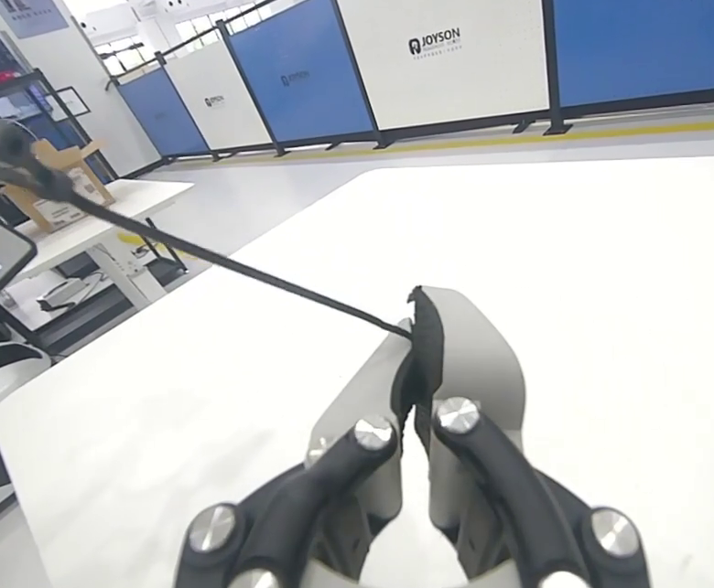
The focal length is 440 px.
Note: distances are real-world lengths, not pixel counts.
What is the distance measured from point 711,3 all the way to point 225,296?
2.273 m

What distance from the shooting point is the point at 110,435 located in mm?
347

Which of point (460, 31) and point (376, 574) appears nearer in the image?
point (376, 574)

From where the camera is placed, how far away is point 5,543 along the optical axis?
4.225 feet

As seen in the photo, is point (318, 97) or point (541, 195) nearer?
point (541, 195)

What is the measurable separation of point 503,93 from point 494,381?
8.744 feet

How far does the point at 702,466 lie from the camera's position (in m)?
0.159

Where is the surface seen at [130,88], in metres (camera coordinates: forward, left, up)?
(4.691, 2.175, 2.031)

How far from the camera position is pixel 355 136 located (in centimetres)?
325.1

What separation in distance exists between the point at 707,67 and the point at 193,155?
4473 mm

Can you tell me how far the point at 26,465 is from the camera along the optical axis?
0.354m

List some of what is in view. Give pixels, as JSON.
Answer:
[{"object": "thin black zip tie", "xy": [182, 245]}]

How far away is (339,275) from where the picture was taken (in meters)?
0.428

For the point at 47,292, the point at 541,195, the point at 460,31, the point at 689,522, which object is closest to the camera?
the point at 689,522

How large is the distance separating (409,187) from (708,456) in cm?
46.7

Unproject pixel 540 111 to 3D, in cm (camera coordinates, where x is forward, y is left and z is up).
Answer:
(226.3, -106.2, 102.7)

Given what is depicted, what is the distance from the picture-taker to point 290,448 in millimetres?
265

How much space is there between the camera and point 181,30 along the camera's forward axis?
5.237 meters
